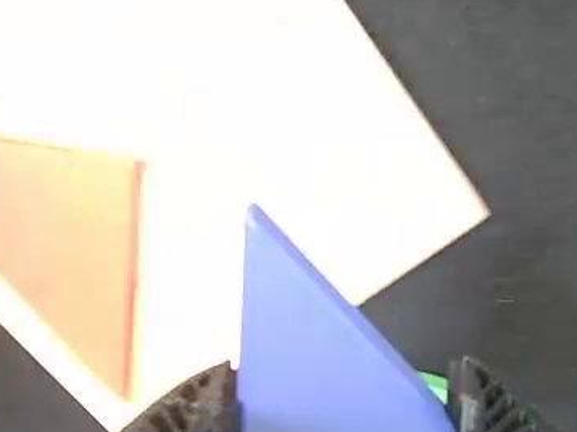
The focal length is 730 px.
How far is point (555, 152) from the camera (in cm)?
19.3
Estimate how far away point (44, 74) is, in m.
0.178
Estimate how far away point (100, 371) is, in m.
0.203
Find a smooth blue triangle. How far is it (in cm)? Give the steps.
Pixel: (342, 416)
Opposite edges: (238, 394), (438, 402)
Span in the image = √((438 - 238)² + (402 - 394)²) = 200 px
Real span ≈ 3.3 cm
Distance from the camera = focal length × real span / span in the image = 730 × 3.3 / 200 = 12.0 cm
